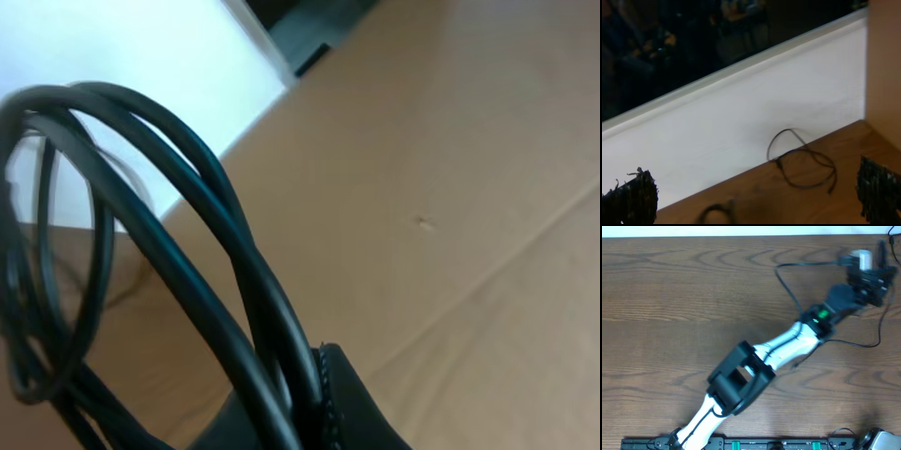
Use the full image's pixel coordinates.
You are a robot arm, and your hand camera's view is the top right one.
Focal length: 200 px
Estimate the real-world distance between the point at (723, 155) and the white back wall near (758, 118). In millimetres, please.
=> 174mm
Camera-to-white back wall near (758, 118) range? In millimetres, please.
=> 625mm
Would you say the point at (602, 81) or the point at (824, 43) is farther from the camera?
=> the point at (602, 81)
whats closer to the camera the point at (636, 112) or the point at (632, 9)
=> the point at (636, 112)
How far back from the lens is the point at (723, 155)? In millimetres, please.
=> 671mm
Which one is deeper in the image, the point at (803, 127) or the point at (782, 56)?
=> the point at (803, 127)
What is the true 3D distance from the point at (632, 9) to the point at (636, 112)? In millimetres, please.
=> 954mm
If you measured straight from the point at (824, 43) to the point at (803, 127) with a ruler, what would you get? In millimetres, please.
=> 286mm
